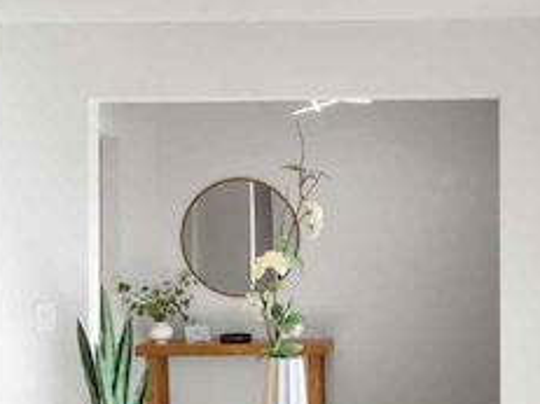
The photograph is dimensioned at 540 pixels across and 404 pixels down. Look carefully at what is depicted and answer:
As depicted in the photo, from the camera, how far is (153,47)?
5151 mm

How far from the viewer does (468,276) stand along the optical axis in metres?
6.73

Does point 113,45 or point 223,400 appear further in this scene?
point 223,400

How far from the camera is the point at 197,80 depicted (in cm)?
510

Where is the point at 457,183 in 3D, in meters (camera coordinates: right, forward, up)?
(1.17, 6.77, 0.12)

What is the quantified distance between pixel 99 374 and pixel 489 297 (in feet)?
9.16

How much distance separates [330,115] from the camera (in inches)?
273

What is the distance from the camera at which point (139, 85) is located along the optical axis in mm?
5146

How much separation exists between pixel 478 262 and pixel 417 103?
1.07 metres

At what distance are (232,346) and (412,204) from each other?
1.45 metres

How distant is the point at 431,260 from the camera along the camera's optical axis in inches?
266

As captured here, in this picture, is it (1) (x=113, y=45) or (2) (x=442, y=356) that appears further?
(2) (x=442, y=356)

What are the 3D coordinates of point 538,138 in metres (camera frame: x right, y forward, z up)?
(1.20, 4.79, 0.29)

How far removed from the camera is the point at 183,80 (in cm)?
511

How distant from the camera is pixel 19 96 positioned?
17.3 feet

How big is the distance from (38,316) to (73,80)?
3.58ft

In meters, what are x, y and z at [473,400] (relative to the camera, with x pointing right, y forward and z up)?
(1.27, 6.67, -1.25)

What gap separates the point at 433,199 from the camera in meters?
6.79

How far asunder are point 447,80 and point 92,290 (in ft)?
6.22

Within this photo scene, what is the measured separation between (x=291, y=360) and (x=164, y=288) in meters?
4.25
